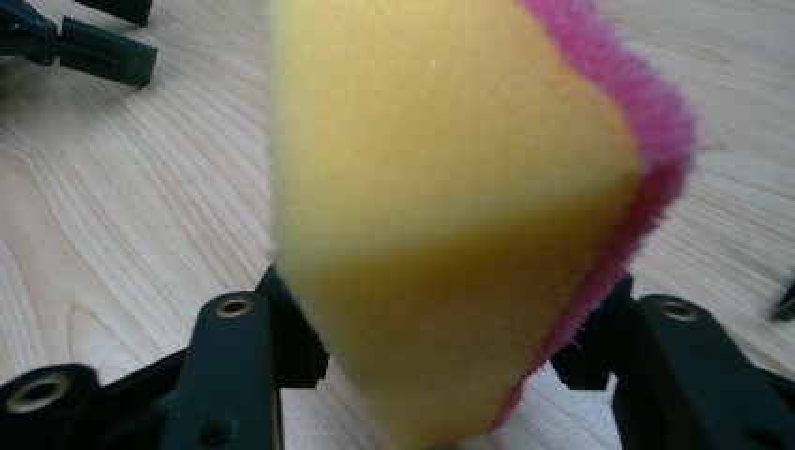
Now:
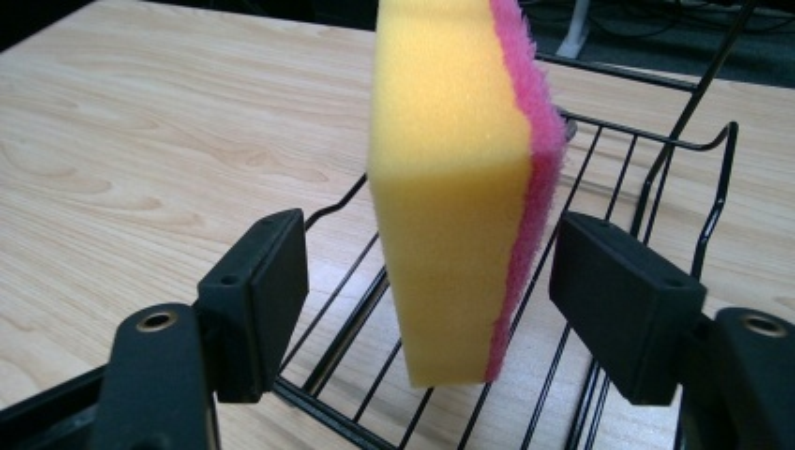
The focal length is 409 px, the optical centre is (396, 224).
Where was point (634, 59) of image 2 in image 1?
out of view
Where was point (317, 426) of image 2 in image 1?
out of view
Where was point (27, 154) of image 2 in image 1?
out of view
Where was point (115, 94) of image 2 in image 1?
out of view
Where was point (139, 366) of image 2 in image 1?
on the gripper
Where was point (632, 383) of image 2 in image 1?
on the gripper
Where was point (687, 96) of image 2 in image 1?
out of view
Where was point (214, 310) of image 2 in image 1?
on the gripper
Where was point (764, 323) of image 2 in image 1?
on the gripper
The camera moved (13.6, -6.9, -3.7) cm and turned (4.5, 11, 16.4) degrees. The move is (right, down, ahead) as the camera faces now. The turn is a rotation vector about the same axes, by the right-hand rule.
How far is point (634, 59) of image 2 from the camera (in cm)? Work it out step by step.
Match in image 1: out of view, so can't triangulate
Estimated depth ≈ 136.2 cm
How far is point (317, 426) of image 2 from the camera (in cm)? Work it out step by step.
Match in image 1: out of view, so can't triangulate
Estimated depth ≈ 17.2 cm
